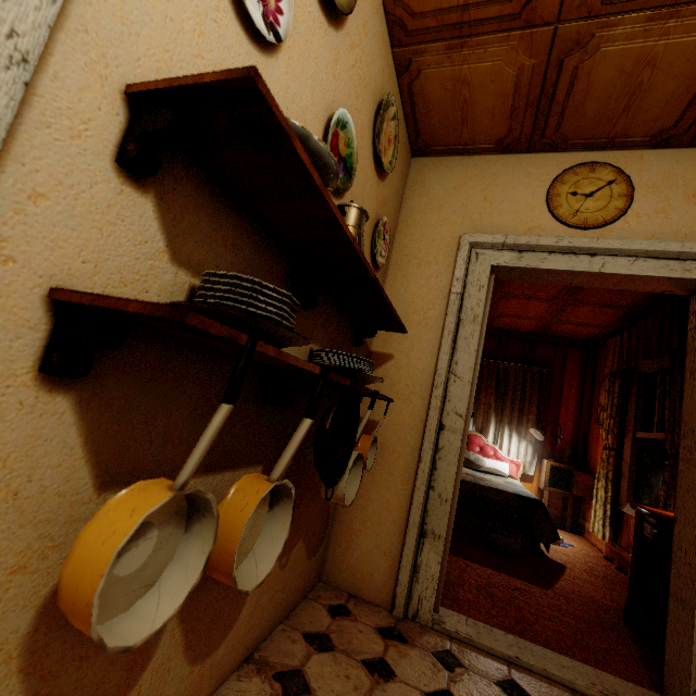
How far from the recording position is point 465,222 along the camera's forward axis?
2.32 metres

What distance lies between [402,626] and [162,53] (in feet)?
8.02

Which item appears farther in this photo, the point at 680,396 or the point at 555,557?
the point at 555,557

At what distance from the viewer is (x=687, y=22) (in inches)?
57.5

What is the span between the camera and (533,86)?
1.86 meters

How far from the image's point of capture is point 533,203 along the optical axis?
7.25 feet

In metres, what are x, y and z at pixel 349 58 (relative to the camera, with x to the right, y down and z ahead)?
(0.01, -1.18, 1.42)

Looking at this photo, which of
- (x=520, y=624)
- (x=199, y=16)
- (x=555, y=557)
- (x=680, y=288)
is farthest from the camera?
(x=555, y=557)

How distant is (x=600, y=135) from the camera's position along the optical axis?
2.05 m

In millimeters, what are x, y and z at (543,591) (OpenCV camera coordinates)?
(1520, 1892, 2709)

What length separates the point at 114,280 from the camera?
670mm

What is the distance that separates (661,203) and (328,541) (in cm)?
278

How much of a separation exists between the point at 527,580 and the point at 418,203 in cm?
311

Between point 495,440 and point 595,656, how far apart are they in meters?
3.91

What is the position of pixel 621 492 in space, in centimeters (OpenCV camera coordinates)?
(306, 161, 390)

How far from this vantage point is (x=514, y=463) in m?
5.48

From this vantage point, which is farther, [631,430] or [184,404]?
[631,430]

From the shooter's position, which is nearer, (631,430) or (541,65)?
(541,65)

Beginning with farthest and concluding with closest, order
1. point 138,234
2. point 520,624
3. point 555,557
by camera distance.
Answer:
point 555,557 → point 520,624 → point 138,234

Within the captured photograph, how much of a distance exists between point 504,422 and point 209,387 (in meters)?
5.70

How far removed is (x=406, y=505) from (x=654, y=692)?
56.7 inches

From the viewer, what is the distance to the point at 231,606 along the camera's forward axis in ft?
4.04

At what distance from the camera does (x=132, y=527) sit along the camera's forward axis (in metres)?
0.52
